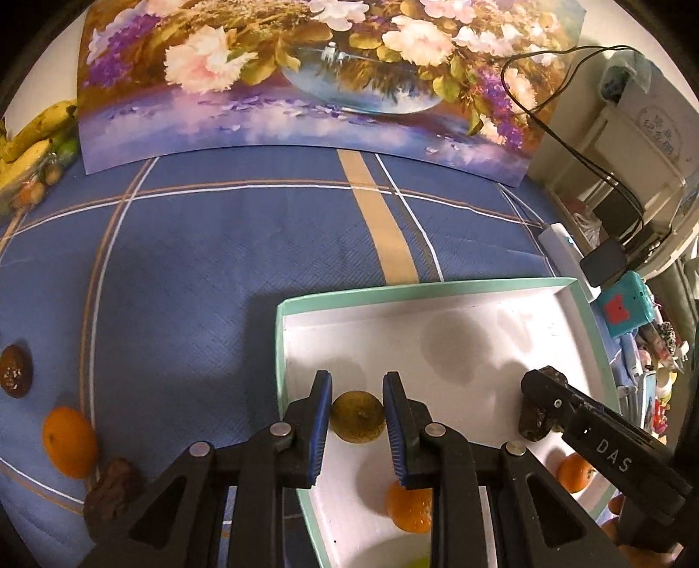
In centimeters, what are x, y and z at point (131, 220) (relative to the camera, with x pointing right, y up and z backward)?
(-16.9, 6.6, -14.4)

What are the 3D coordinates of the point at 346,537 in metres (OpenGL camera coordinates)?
(-0.004, -0.117, -0.099)

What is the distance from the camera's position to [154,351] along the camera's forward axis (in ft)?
0.38

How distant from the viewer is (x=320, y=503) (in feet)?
0.34

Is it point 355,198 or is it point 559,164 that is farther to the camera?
point 559,164

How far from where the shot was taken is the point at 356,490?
113 mm

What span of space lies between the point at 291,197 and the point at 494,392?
20.6 cm

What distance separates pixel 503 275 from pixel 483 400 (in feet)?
0.41

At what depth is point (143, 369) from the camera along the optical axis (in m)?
0.11

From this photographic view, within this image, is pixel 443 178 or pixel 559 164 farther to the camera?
pixel 559 164

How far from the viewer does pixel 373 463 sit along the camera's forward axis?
122mm

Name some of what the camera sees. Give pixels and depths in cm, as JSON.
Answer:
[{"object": "flower painting", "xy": [305, 78], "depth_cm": 17.7}, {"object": "yellow-green round fruit", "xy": [358, 417], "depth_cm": 10.7}]

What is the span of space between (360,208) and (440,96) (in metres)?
0.18

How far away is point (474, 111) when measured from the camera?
0.760 feet

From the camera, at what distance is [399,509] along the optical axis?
0.10 meters

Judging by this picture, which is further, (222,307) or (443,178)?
(443,178)

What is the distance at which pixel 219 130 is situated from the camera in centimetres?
19.2

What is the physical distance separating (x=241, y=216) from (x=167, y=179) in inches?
3.69
